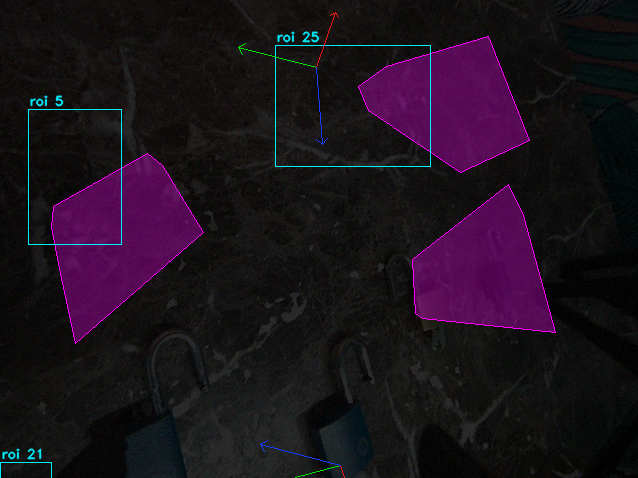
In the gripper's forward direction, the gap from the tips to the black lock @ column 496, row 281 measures 21 centimeters.
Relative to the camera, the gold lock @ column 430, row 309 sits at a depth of 28 centimeters.
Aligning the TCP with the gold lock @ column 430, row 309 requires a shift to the right.
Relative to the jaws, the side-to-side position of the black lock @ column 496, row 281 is 22 centimeters to the right.
